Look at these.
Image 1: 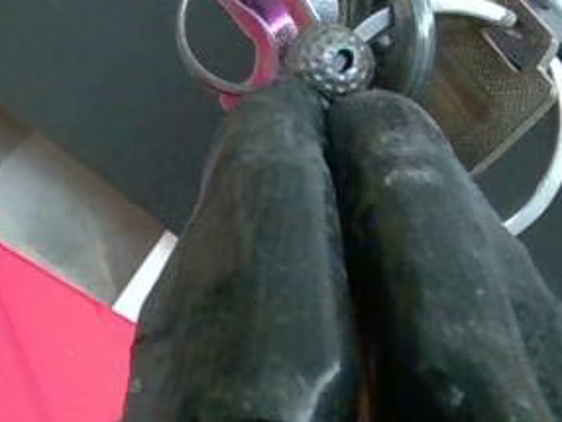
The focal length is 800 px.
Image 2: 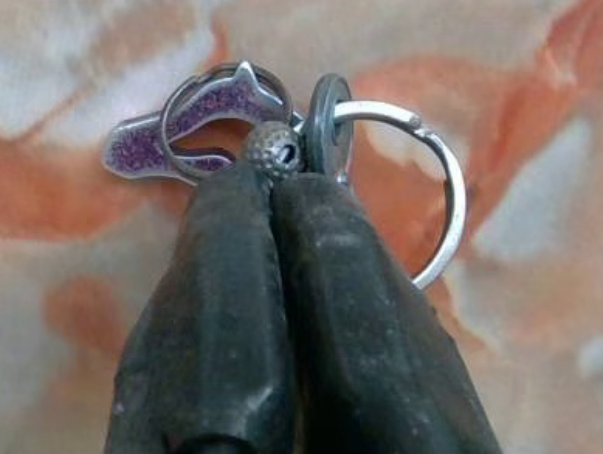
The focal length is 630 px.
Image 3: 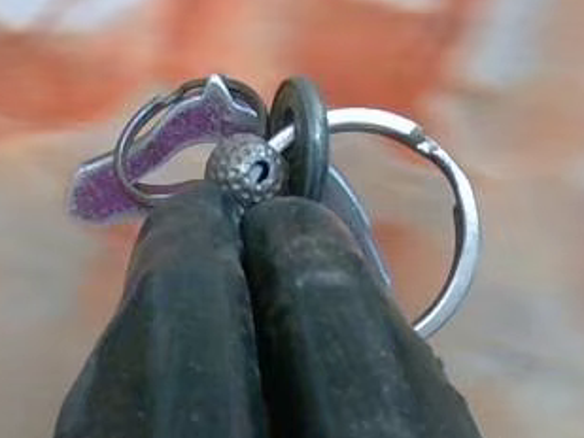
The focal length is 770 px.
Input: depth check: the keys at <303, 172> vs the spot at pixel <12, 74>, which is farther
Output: the spot at pixel <12, 74>
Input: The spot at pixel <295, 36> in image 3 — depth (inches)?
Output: 6.7 inches
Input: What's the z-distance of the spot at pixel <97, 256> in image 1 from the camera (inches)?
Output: 40.5 inches
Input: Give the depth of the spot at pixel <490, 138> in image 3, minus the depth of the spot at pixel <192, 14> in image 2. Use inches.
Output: 2.8 inches
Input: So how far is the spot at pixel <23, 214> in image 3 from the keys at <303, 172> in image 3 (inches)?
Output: 3.9 inches
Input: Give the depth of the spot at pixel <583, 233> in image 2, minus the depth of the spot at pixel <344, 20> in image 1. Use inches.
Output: 1.6 inches
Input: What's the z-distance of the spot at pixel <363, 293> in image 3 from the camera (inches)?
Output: 2.7 inches
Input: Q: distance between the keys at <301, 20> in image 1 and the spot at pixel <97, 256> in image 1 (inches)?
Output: 37.7 inches
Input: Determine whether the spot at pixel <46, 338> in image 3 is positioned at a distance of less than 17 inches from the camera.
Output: yes
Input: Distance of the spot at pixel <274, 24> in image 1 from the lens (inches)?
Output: 4.3 inches
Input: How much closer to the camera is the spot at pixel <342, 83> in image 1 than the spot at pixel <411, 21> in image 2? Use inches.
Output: 1.0 inches
